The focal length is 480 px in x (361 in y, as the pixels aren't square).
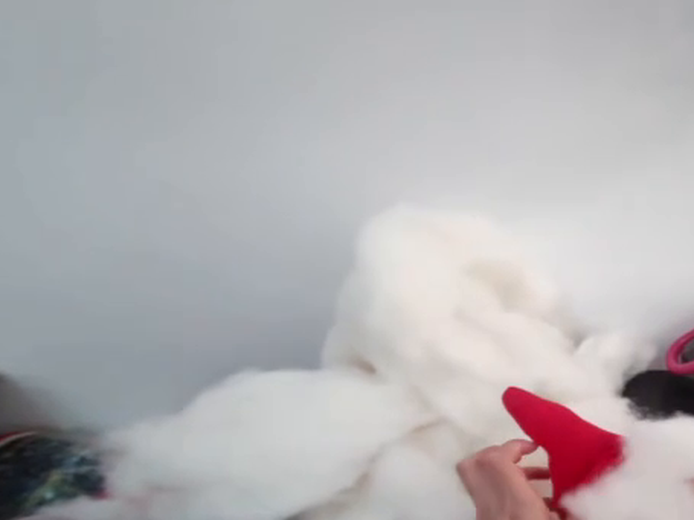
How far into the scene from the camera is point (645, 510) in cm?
20.9

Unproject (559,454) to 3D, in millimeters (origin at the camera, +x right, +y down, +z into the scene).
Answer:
(111, 156, 271)

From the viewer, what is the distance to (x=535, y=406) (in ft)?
0.940

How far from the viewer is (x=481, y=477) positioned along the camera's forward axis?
0.913ft

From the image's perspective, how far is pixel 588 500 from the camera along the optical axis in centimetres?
22.6

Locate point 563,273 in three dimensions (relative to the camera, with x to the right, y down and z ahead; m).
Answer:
(0.236, 0.003, 0.590)

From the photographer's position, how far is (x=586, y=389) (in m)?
0.387

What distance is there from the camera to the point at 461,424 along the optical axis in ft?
1.331

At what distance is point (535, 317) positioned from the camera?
52.8cm

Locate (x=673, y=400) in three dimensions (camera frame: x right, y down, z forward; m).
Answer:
(0.407, 0.234, 0.553)

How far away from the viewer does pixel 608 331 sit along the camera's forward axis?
1.930 ft

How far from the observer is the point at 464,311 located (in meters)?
0.449
